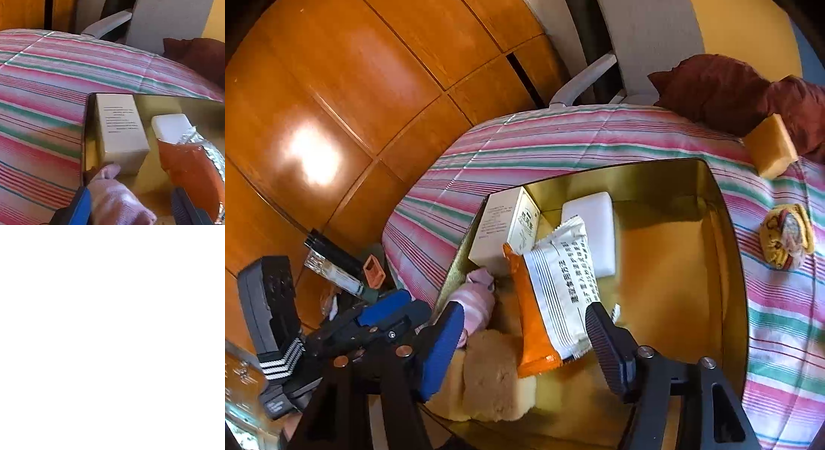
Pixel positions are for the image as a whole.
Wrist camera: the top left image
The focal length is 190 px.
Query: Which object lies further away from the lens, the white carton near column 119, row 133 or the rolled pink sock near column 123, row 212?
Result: The white carton
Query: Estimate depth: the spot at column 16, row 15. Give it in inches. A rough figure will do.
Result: 31 inches
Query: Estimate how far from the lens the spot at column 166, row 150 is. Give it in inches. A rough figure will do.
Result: 8 inches
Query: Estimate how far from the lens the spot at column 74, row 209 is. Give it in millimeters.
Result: 89 millimeters
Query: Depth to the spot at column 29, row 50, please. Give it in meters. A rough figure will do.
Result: 0.46 meters
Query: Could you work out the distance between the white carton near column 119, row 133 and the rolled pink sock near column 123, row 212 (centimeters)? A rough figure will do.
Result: 9 centimeters
